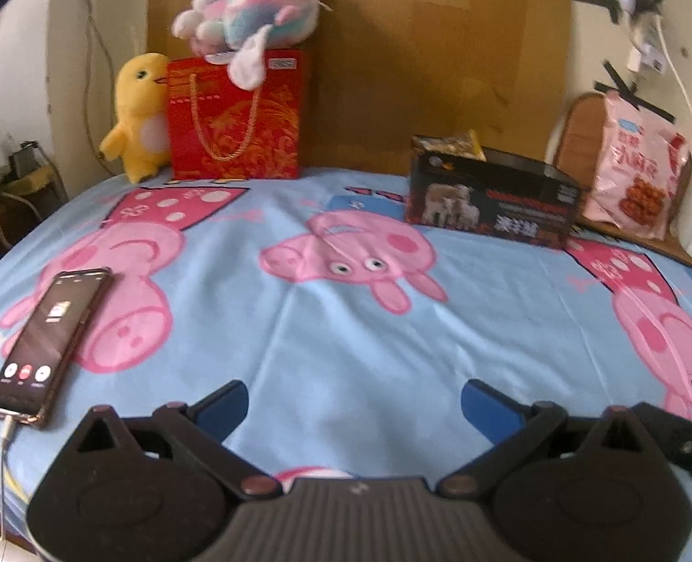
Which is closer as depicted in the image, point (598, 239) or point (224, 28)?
point (224, 28)

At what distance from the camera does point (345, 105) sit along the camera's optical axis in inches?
19.73

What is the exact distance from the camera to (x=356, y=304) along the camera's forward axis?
23.9 centimetres

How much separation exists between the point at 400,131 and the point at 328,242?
12.24 inches

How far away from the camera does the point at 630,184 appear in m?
0.393

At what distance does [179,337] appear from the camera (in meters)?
0.206

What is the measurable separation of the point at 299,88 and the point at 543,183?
322 millimetres

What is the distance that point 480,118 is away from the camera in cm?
48.3

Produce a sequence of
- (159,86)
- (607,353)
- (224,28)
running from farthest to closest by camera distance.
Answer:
(159,86) → (224,28) → (607,353)

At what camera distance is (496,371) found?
7.68 inches

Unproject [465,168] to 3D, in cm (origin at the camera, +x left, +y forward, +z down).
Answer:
(-11.9, 31.5, -11.5)

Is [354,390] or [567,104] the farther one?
[567,104]

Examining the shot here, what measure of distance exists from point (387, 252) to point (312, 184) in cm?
19.5

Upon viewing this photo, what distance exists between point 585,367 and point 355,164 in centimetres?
46.6

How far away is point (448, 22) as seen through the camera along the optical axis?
1.288 feet

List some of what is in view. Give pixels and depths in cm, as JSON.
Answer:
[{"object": "red gift bag", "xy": [236, 118], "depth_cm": 41.8}, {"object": "blue cartoon-pig bedsheet", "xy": [351, 336], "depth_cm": 21.5}]

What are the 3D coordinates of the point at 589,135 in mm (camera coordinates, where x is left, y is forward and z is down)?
(-419, 442, -264)

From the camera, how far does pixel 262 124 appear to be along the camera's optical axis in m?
0.425
